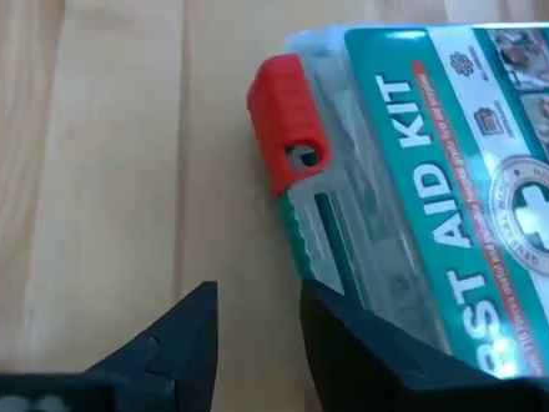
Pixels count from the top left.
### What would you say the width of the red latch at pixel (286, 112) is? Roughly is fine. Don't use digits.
Two centimetres.

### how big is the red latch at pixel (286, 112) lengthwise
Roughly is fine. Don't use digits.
Four centimetres.

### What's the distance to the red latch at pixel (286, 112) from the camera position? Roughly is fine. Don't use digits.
Twelve centimetres.

